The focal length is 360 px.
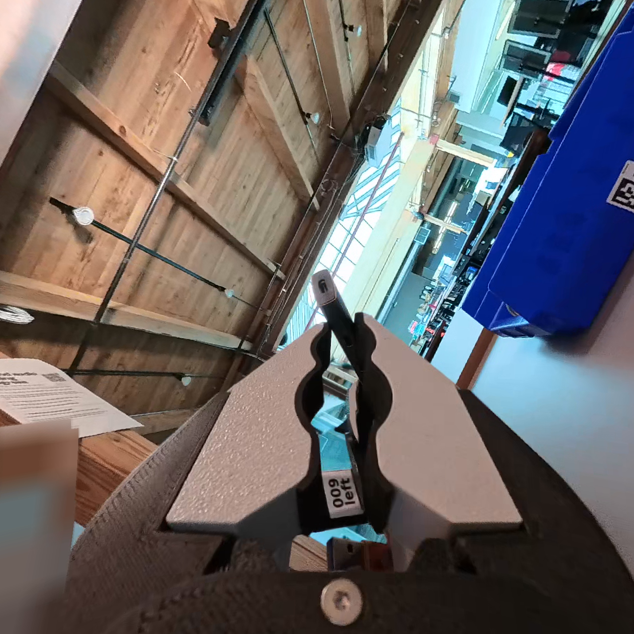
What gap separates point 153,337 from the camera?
413.6cm

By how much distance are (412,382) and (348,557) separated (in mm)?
245

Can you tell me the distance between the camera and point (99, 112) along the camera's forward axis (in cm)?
245.3

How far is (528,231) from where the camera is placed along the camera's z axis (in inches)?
13.26

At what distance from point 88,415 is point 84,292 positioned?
8.460 ft

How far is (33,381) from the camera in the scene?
1.05 meters

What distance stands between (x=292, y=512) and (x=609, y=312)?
0.36m

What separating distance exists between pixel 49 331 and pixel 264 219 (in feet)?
9.75

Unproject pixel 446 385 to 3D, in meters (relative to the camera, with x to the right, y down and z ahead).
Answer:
(0.035, 0.019, 0.092)

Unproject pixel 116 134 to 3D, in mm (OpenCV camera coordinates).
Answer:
(-1295, -1168, 2611)

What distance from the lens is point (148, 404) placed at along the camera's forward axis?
4.49 m

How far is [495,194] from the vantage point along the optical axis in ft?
14.84

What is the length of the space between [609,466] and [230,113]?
14.127 ft

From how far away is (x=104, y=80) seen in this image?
2.70 metres

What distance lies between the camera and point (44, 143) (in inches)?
99.63

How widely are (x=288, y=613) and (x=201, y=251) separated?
4504 millimetres

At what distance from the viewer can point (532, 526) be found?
56 millimetres

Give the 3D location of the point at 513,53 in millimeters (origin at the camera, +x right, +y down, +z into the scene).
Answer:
(1378, -1778, 2568)
